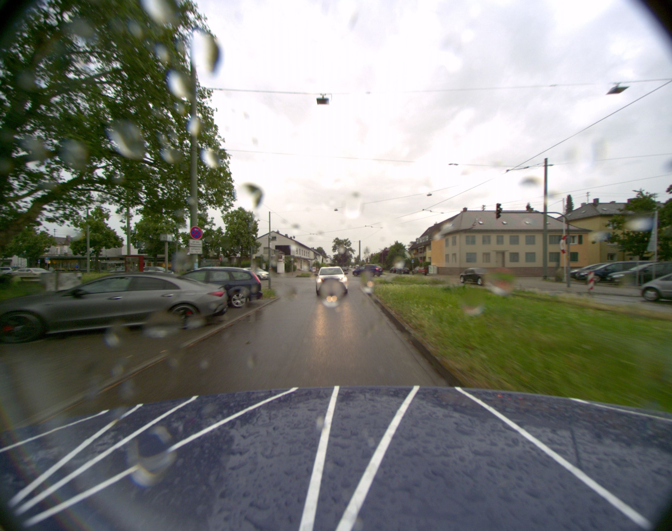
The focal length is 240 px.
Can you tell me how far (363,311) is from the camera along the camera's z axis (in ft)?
27.4

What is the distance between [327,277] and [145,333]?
833 cm

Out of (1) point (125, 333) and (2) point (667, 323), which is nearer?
(1) point (125, 333)

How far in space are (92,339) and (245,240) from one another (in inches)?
1557

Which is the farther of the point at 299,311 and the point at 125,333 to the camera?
the point at 299,311

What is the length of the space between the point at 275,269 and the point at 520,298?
44.1 metres

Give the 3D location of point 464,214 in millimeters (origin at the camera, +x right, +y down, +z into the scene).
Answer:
(21419, -9019, 39738)

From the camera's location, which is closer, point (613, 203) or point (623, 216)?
point (623, 216)

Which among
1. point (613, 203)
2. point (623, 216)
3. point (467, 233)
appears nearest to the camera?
point (467, 233)

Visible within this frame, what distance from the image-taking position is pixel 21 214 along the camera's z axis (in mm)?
13014

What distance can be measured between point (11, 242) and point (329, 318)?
557 inches

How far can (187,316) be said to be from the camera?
5887 millimetres

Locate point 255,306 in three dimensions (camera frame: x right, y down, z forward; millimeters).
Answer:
(-3484, 1634, 10009)

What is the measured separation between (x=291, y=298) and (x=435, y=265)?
37.5m

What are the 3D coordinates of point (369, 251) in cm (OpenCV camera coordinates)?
(699, -366, 5120)

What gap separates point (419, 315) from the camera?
18.1ft

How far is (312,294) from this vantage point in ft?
46.8

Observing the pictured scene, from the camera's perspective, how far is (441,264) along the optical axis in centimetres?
4211

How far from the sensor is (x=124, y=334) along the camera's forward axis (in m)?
5.85

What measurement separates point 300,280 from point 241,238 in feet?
74.7

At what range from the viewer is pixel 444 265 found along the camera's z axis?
40.9 meters

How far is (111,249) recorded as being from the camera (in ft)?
170

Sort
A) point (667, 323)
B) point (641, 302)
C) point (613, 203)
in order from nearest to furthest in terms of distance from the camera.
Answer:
point (667, 323)
point (641, 302)
point (613, 203)
